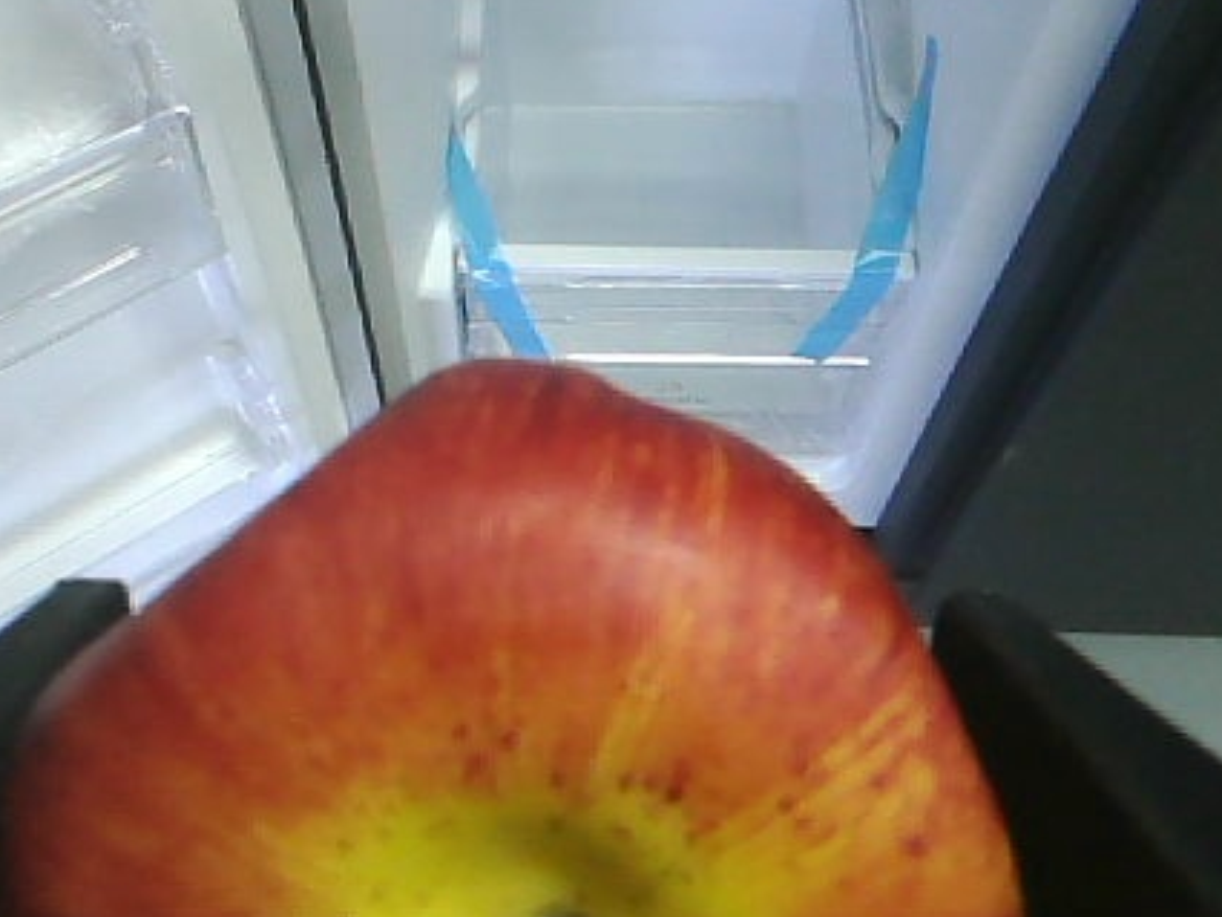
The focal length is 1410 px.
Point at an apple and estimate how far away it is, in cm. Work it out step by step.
Pixel: (547, 745)
Edges: (35, 715), (956, 715)
Span in pixels = 956 − 35 = 921 px
Physical span ≈ 5.9 cm
Depth = focal length × physical span / span in pixels = 1410 × 5.9 / 921 = 9.0 cm
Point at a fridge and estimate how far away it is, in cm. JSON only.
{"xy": [145, 76], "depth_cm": 48.0}
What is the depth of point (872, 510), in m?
1.097
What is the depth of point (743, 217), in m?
1.193
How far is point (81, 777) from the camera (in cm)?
8.6
